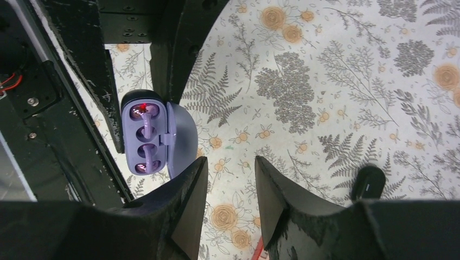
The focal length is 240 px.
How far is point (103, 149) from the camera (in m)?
0.373
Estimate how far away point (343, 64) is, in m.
0.370
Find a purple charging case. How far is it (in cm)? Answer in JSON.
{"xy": [160, 134], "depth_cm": 15.6}
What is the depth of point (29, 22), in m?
0.392
